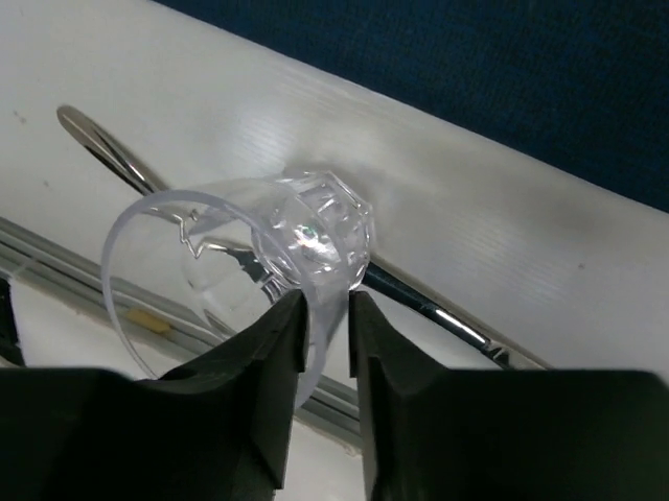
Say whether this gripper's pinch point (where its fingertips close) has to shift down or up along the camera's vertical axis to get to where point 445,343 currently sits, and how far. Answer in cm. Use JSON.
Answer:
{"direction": "down", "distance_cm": 3.3}

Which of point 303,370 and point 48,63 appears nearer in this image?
point 303,370

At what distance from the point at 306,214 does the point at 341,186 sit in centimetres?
2.1

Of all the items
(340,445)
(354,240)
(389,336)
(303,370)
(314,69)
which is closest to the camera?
(389,336)

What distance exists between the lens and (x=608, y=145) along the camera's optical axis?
0.498ft

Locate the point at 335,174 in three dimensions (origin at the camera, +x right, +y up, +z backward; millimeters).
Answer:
(-4, 34, -195)

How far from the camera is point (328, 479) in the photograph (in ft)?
0.982

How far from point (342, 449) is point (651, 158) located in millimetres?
242

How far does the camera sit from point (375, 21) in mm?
156

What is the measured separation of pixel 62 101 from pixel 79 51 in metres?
0.034

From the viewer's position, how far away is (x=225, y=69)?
186 millimetres

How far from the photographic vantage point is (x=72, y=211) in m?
0.259

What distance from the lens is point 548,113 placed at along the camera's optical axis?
0.502ft

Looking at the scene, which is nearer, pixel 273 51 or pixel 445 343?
pixel 273 51

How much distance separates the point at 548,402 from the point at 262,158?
0.187 m

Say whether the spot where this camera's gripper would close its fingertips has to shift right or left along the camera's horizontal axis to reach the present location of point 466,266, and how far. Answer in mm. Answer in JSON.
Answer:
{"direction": "right", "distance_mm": 65}

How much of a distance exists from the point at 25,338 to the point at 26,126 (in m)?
0.192

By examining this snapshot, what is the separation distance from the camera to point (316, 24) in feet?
0.535

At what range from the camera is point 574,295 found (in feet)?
0.613

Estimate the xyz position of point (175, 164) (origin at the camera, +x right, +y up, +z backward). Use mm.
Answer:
(-90, 45, -219)

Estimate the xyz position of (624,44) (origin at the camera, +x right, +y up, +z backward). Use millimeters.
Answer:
(95, 69, -137)

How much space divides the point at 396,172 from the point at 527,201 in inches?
2.25

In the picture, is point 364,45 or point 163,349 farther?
point 163,349

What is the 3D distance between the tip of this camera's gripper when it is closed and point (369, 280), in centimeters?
6.8

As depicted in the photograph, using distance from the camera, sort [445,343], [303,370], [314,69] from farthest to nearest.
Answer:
1. [445,343]
2. [314,69]
3. [303,370]

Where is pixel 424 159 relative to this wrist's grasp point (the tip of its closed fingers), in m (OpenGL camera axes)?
(0.041, 0.057, -0.029)

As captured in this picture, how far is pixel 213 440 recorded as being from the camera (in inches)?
2.19
